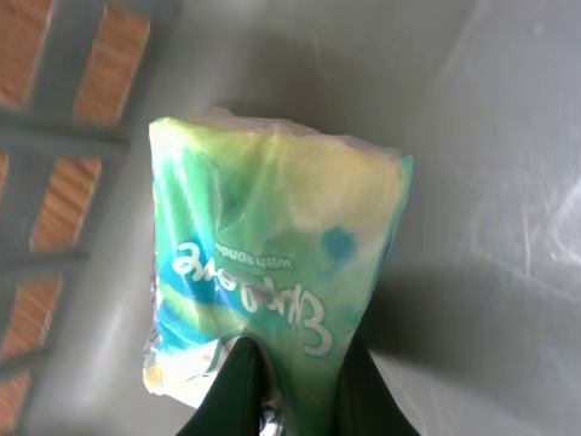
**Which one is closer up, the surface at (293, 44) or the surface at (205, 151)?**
the surface at (205, 151)

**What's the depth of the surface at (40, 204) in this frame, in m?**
0.092m

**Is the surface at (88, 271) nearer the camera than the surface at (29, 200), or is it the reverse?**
the surface at (29, 200)

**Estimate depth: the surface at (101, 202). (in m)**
0.105m

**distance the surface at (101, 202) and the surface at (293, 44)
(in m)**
0.066m

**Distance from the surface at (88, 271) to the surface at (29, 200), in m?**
0.032m

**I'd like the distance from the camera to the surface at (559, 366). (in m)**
0.090m

